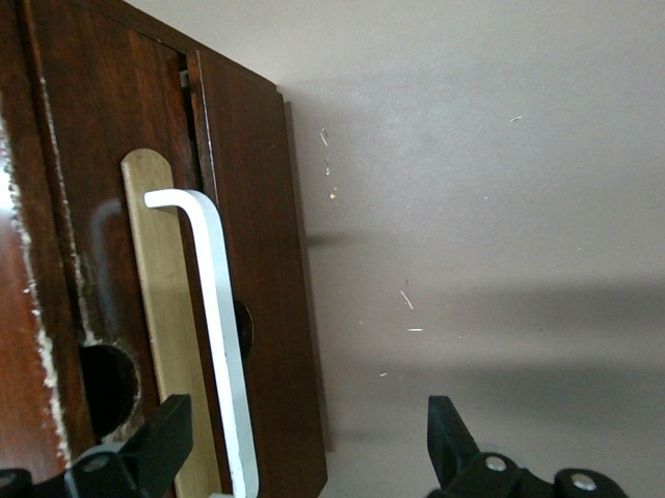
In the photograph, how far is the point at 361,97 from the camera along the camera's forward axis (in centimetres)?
30.2

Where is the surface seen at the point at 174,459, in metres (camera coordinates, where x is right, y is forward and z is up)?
(-0.055, 0.136, -0.070)

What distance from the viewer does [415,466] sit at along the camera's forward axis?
0.327 metres

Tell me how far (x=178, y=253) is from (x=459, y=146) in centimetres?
20.0

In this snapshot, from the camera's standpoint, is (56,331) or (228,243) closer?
(56,331)

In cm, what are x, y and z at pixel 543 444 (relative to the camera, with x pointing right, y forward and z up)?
(15.1, 29.0, -13.9)

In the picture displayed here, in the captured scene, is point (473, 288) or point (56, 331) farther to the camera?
point (473, 288)

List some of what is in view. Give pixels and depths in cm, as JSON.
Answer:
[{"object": "handle", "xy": [213, 311], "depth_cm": 18.4}]

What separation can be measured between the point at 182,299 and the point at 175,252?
0.077 feet

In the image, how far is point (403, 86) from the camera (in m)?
0.290

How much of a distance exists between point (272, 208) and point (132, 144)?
116 millimetres

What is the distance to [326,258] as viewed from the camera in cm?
33.0

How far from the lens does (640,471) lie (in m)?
0.271

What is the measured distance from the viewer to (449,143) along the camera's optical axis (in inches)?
11.22

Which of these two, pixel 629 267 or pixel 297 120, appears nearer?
pixel 629 267

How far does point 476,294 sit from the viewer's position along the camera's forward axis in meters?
0.293

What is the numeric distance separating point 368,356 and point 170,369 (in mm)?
177

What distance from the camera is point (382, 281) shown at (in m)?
0.316
